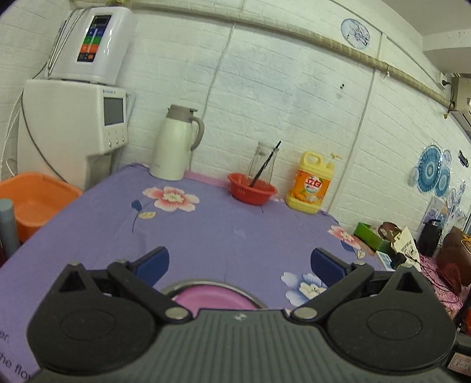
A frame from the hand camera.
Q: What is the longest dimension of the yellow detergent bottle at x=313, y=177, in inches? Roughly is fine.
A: 9
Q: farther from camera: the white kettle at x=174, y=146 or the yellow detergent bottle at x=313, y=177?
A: yellow detergent bottle
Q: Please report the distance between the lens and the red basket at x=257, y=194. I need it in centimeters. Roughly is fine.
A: 71
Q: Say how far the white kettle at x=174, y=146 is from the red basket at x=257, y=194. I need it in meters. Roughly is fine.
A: 0.31
